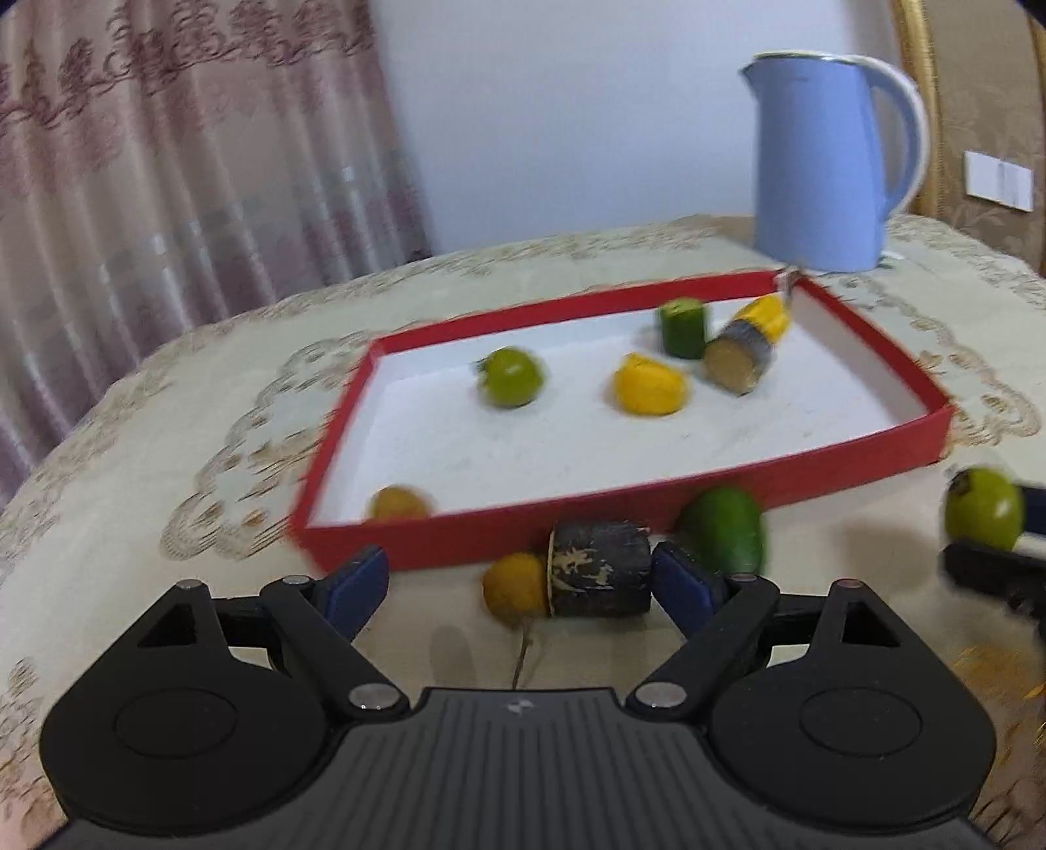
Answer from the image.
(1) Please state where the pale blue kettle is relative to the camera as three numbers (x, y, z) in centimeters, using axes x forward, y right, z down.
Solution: (37.1, 30.1, -22.7)
